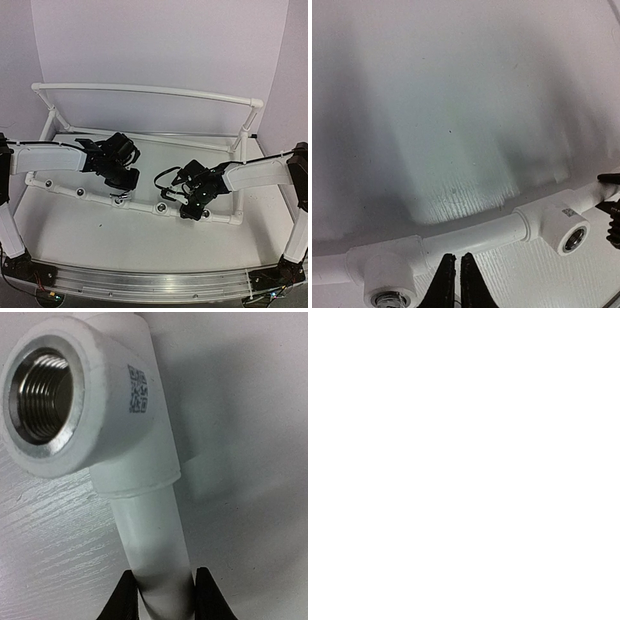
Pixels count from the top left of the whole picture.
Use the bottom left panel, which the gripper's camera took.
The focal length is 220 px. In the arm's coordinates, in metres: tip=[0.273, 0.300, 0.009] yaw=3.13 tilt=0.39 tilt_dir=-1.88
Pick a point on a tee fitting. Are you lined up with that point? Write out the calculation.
Tee fitting: pixel (103, 414)
Spot straight below the gripper: (171, 577)
Gap right in the picture ≈ -0.020 m
Gap up in the picture ≈ 0.066 m
Picture right, in the arm's axes = (cos(yaw), sin(yaw)) = (cos(3.13), sin(3.13)) = (-1.000, 0.012)
Picture up, in the arm's axes = (-sin(yaw), cos(yaw)) = (-0.012, -1.000)
Move = gap right · picture right + gap up · picture up = -0.020 · (-1.000, 0.012) + 0.066 · (-0.012, -1.000) = (0.019, -0.066) m
Target = tip + move = (0.273, 0.300) + (0.019, -0.066) = (0.292, 0.234) m
Length of the move = √(0.019² + (-0.066)²) = 0.069 m
Lined up (within 0.02 m)? 0.069 ≥ 0.02, so no
